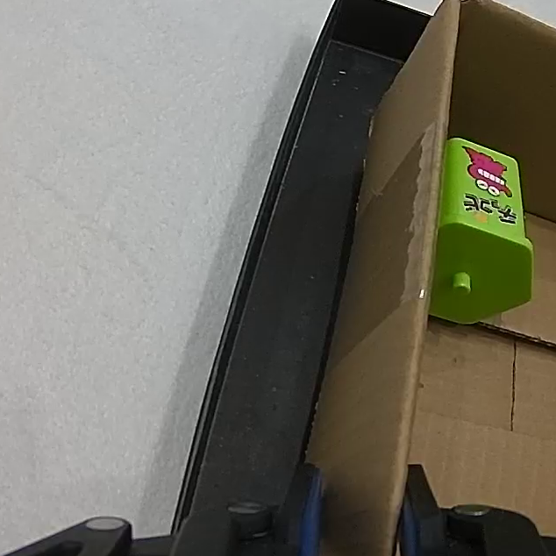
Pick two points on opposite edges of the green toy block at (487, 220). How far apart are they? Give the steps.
Real size ≈ 6.1 cm
Edges: (478, 322), (494, 150)
Apparent size = √((494 - 478)² + (322 - 150)²) = 173 px
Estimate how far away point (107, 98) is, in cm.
25.2
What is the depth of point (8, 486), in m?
0.175
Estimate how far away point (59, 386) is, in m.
0.194
